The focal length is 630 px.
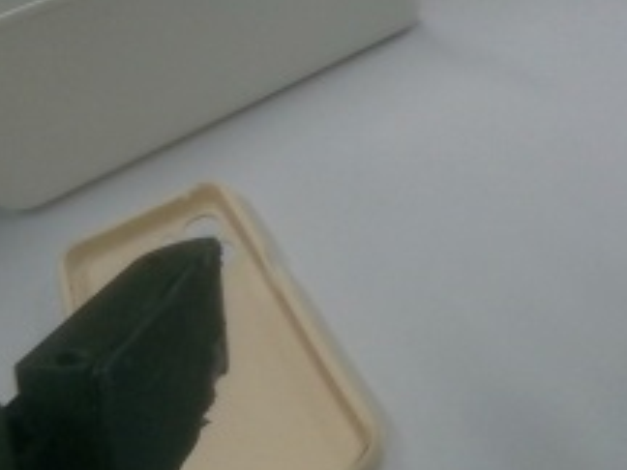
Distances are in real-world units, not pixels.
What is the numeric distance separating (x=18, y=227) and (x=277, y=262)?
14.2 cm

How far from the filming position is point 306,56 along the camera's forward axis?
35.5 centimetres

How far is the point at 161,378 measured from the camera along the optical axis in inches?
3.15

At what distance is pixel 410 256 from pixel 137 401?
0.196 m

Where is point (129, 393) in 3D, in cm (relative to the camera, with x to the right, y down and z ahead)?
(-2.0, 1.7, 7.3)

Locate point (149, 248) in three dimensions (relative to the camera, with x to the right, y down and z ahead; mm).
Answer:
(-73, 6, 302)

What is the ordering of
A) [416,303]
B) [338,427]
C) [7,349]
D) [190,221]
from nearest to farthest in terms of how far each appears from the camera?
[338,427] < [416,303] < [7,349] < [190,221]

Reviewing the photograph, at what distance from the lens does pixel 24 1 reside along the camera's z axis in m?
0.381

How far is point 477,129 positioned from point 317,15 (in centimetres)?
10.9

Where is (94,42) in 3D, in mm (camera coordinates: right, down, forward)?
(-97, -87, 299)

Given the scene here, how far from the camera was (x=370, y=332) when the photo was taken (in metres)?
0.240

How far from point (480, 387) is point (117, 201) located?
20.7cm

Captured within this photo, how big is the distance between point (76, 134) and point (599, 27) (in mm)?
291

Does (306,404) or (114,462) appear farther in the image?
(306,404)

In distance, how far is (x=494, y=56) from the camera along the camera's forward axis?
1.147 ft

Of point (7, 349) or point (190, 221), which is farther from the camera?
point (190, 221)

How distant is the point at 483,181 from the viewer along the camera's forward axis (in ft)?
0.926

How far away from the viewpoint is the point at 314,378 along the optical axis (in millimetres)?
231

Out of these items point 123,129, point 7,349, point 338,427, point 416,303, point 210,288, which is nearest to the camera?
point 210,288

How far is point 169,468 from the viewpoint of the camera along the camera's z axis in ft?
0.273

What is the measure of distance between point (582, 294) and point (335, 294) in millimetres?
97

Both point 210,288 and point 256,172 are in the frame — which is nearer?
point 210,288

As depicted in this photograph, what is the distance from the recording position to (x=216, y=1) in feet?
1.027
